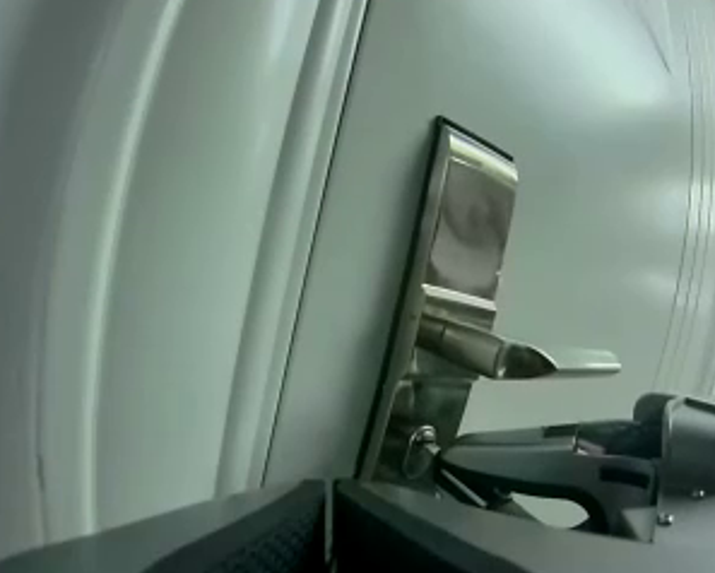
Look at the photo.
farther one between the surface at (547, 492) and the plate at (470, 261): plate at (470, 261)
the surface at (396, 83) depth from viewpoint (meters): 0.192
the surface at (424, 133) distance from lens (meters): 0.204
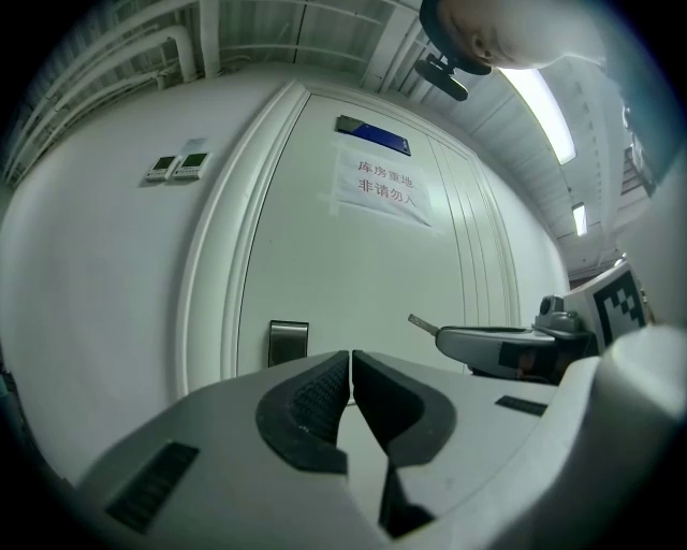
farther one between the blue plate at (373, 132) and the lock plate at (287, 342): blue plate
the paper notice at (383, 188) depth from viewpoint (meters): 0.418
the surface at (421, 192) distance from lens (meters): 0.465
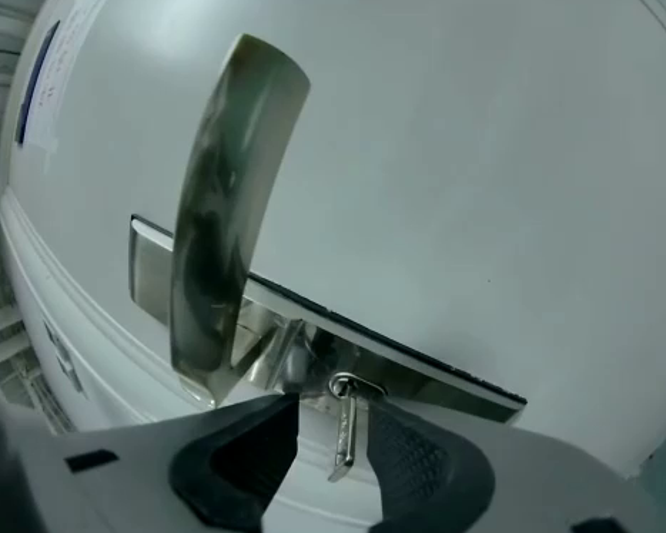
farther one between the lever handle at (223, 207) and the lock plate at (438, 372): lock plate
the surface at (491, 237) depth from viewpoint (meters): 0.094
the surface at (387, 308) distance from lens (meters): 0.112
